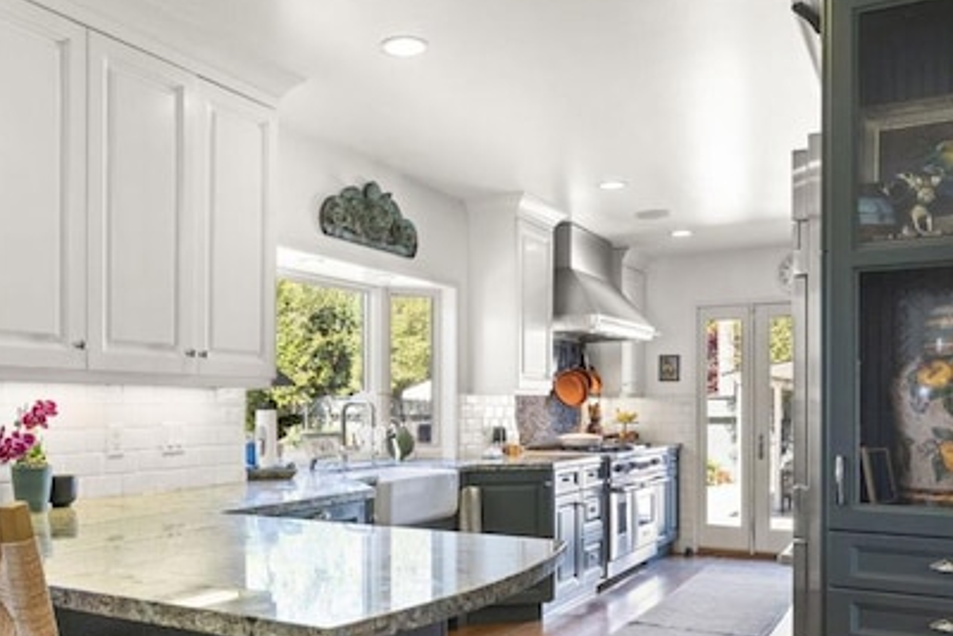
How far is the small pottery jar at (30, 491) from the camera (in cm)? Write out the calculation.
Edges: (32, 464), (32, 512)
Actual size ≈ 14.0 cm
Size in pixels = 512 - 464 = 48 px
Focal length ≈ 960 px
Depth = focal length × actual size / size in pixels = 960 × 14.0 / 48 = 280.0 cm
